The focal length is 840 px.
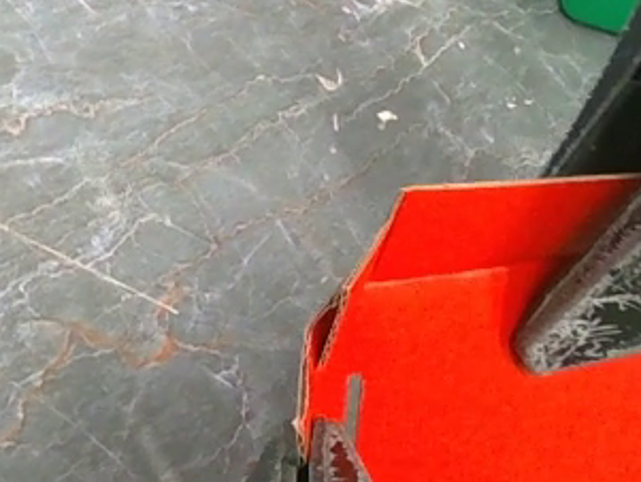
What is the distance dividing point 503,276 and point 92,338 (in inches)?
4.64

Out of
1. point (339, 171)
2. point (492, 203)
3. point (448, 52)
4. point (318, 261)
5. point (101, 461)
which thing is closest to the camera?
point (492, 203)

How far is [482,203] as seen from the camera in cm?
15.6

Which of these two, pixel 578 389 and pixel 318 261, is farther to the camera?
pixel 318 261

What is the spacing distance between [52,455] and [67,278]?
0.171 feet

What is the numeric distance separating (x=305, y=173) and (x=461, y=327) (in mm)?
128

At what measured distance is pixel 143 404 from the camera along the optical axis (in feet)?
0.744

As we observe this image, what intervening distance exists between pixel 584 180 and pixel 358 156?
151 mm

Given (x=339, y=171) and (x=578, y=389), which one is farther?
(x=339, y=171)

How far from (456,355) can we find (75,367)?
0.351 feet

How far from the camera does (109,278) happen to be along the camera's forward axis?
0.795 feet

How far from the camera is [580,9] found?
39.7 cm

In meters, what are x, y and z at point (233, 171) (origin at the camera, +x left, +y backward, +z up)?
(0.029, -0.280, 0.022)

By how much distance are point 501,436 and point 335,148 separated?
0.460 feet

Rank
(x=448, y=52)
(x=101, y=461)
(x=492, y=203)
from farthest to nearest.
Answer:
(x=448, y=52)
(x=101, y=461)
(x=492, y=203)

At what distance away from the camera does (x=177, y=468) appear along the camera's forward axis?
0.221 meters

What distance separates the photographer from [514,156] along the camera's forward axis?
1.115 ft

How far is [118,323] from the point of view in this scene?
9.30 inches

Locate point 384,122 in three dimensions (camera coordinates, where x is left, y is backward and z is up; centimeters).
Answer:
(-2.4, -32.0, 4.3)

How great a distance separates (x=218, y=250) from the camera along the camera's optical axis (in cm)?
26.2

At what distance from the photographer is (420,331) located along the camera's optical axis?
0.561ft

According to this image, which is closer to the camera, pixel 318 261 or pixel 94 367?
pixel 94 367

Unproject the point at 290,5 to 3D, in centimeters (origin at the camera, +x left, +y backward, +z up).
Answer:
(1.2, -33.2, 8.9)
